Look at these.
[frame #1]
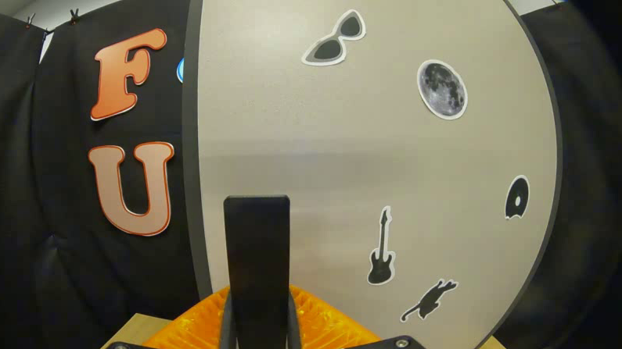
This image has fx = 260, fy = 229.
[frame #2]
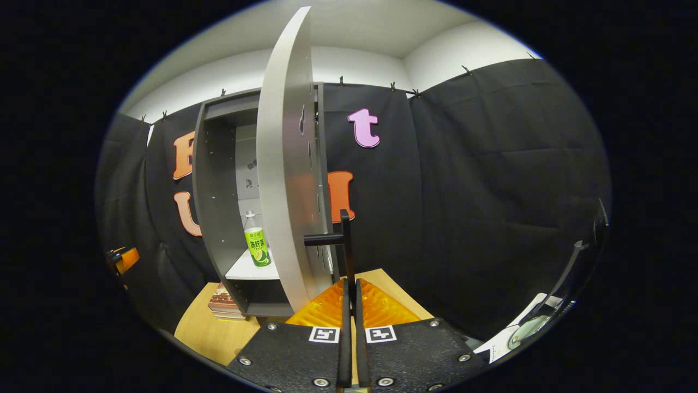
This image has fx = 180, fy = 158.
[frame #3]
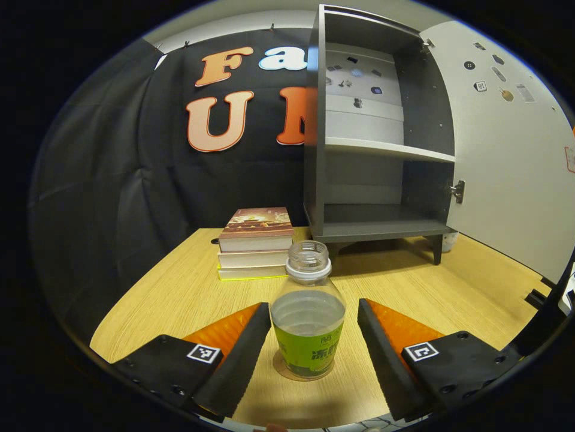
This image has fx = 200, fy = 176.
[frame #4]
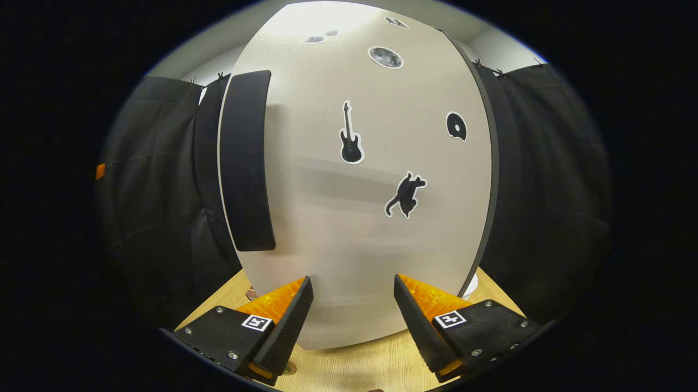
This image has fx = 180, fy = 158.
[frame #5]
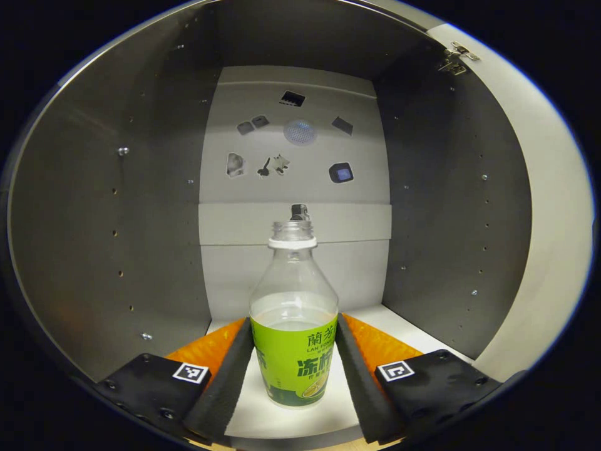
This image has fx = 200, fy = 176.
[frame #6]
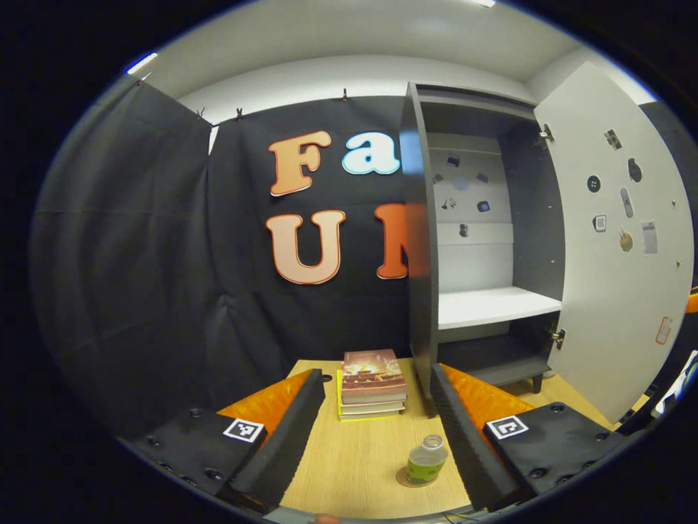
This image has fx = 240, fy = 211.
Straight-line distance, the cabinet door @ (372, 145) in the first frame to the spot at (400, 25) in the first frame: 11.4 centimetres.
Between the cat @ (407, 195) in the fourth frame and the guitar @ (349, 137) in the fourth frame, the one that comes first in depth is the guitar.
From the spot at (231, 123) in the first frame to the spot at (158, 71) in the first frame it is 66.2 centimetres.
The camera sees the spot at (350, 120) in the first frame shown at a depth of 15.9 centimetres.
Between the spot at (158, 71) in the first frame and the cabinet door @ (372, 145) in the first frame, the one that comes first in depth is the cabinet door @ (372, 145) in the first frame.
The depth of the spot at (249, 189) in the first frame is 15.6 centimetres.
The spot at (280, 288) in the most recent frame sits 92.2 centimetres from the camera.
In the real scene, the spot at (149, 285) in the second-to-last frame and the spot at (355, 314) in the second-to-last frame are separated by 35.2 centimetres, point to point.
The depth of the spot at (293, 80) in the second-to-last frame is 32.6 centimetres.
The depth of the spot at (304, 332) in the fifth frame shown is 10.0 centimetres.
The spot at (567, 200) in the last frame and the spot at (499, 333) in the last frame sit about 55.5 centimetres from each other.
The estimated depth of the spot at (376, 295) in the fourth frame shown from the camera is 17.8 centimetres.
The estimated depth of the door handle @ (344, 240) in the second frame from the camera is 12.2 centimetres.
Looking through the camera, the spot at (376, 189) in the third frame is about 60.4 centimetres away.
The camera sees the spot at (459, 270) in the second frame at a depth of 80.0 centimetres.
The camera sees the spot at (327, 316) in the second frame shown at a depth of 7.8 centimetres.
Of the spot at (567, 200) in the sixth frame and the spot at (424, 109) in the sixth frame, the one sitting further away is the spot at (424, 109) in the sixth frame.
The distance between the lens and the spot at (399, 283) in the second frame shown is 114.6 centimetres.
